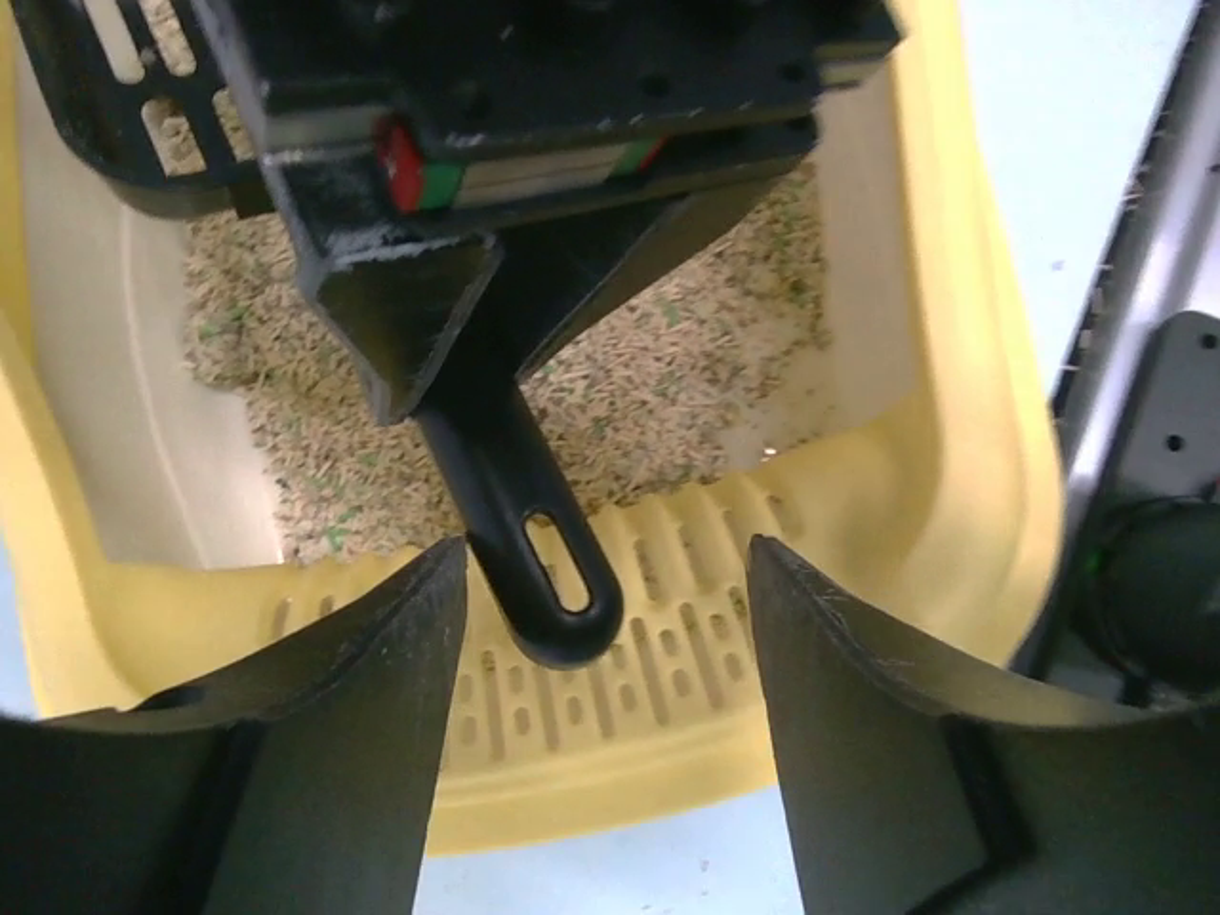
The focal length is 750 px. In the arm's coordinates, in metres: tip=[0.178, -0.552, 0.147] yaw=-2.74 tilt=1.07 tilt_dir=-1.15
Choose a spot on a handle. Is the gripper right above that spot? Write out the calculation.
Handle: pixel (488, 447)
Spot straight below the gripper: (607, 552)
Offset right in the image ≈ -0.021 m
Offset up in the image ≈ 0.019 m
Image right, in the arm's axes = (cos(yaw), sin(yaw)) = (cos(-2.74), sin(-2.74)) = (-0.920, -0.391)
Image up, in the arm's axes = (-sin(yaw), cos(yaw)) = (0.391, -0.920)
Move = offset right × image right + offset up × image up = -0.021 × (-0.920, -0.391) + 0.019 × (0.391, -0.920) = (0.027, -0.009) m
New position = tip + move = (0.178, -0.552) + (0.027, -0.009) = (0.205, -0.561) m
Length of the move = √(0.027² + (-0.009)²) = 0.028 m
Lined up (within 0.02 m)? 0.028 ≥ 0.02, so no
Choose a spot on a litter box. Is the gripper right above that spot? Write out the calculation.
Litter box: pixel (155, 580)
Spot straight below the gripper: (607, 552)
Offset right in the image ≈ -0.116 m
Offset up in the image ≈ -0.004 m
Image right, in the arm's axes = (cos(yaw), sin(yaw)) = (cos(-2.74), sin(-2.74)) = (-0.920, -0.391)
Image up, in the arm's axes = (-sin(yaw), cos(yaw)) = (0.391, -0.920)
Move = offset right × image right + offset up × image up = -0.116 × (-0.920, -0.391) + (-0.004) × (0.391, -0.920) = (0.105, 0.049) m
New position = tip + move = (0.178, -0.552) + (0.105, 0.049) = (0.283, -0.503) m
Length of the move = √(0.105² + 0.049²) = 0.116 m
Lined up (within 0.02 m)? 0.116 ≥ 0.02, so no
